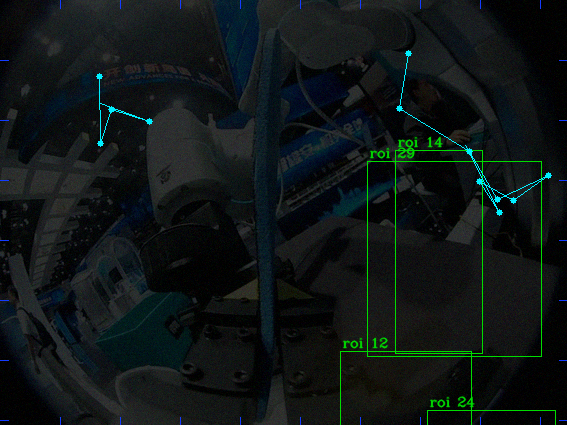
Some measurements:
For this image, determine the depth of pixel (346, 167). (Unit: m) 2.30m
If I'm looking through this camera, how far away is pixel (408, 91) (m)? 0.86m
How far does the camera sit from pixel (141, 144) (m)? 4.42m
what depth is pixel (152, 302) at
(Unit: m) 0.59m
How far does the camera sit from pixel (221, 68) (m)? 3.91m
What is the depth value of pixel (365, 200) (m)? 2.14m
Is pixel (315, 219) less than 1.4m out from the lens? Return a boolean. false
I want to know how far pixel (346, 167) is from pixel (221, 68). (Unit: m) 4.49m
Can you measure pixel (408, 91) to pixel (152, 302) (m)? 1.91m
